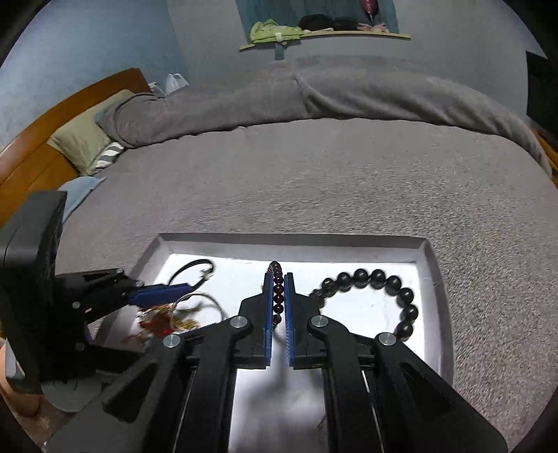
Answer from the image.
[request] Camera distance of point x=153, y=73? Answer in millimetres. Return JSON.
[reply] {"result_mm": 1341}
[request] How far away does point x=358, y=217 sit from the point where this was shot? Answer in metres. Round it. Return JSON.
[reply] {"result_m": 0.23}
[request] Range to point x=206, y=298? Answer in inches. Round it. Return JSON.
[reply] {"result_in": 8}
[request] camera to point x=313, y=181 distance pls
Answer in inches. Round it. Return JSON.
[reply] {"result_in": 12}
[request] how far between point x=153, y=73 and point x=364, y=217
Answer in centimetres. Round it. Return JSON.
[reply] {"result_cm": 218}
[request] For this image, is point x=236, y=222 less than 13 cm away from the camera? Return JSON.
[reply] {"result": false}
